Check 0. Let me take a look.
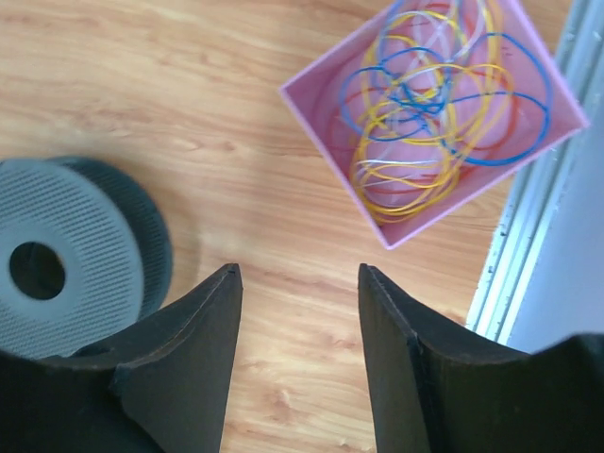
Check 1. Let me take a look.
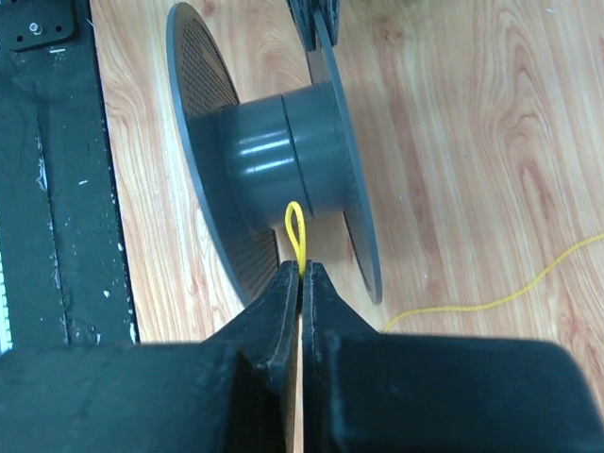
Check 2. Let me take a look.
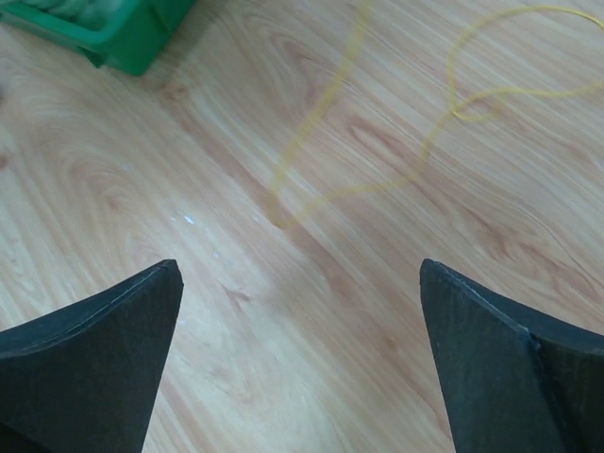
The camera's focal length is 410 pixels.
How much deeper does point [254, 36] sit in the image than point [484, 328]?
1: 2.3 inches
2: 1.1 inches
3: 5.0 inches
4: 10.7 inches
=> 4: 10.7 inches
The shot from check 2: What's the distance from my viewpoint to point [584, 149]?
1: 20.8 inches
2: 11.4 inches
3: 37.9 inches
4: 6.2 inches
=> 2: 11.4 inches
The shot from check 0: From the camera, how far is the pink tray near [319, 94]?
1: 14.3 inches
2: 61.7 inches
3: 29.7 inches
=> 1: 14.3 inches
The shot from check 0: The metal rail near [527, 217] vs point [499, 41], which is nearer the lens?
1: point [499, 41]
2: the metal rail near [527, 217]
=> 1: point [499, 41]
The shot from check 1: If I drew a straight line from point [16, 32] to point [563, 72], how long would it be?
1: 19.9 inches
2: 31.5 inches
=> 1: 19.9 inches
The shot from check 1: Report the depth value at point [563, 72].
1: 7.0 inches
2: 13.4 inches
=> 2: 13.4 inches
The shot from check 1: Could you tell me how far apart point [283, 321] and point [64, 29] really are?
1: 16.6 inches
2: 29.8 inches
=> 1: 16.6 inches
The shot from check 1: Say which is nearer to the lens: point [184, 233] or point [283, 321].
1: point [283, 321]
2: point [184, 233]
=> 1: point [283, 321]
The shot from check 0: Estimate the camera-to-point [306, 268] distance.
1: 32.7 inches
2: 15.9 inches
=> 2: 15.9 inches
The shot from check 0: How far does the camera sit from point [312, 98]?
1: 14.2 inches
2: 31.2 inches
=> 1: 14.2 inches
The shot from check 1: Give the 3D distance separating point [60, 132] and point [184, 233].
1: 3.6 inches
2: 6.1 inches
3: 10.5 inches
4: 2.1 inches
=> 2: 6.1 inches
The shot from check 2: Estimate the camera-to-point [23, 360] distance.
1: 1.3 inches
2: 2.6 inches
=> 2: 2.6 inches
